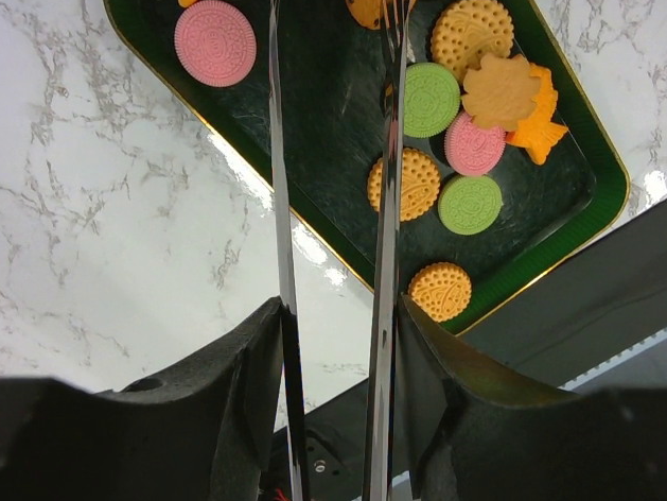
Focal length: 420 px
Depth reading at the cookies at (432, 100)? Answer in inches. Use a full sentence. The distance between the lens and the cookies at (432, 100) is 9.6 inches.
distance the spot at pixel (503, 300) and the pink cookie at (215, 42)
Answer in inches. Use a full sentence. Measured point to point, the spot at pixel (503, 300) and the pink cookie at (215, 42) are 10.1 inches apart.
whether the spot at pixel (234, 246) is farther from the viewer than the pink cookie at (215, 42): Yes.
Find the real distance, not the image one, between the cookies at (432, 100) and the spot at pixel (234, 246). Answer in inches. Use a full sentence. The 3D distance between the cookies at (432, 100) and the spot at pixel (234, 246) comes to 6.4 inches.
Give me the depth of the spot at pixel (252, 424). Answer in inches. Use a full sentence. Seen from the camera, the spot at pixel (252, 424) lies at a depth of 3.7 inches.
